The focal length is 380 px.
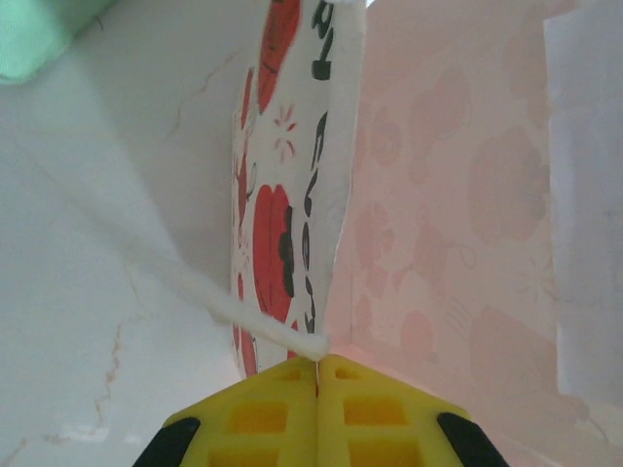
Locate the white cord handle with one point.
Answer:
(214,297)

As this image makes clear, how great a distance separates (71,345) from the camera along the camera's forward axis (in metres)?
0.294

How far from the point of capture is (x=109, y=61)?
0.305 m

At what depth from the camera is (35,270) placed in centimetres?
28.8

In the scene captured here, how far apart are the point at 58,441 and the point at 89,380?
0.158 ft

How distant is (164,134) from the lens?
316mm

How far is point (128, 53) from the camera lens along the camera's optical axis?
0.309 m

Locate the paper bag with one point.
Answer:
[292, 224]

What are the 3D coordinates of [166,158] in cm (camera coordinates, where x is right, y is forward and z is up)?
(-12.0, 31.6, 6.2)

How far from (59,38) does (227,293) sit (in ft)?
0.732

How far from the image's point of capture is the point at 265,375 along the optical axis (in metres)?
0.080

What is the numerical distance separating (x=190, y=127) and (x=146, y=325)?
0.167m

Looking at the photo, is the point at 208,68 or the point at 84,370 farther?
the point at 208,68

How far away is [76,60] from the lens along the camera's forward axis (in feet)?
0.977

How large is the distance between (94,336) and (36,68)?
0.204m

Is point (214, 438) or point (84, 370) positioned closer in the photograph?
point (214, 438)

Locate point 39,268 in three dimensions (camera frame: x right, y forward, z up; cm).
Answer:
(-20.8, 28.8, -2.7)

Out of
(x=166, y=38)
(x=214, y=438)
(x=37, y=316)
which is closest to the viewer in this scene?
(x=214, y=438)

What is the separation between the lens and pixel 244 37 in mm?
337
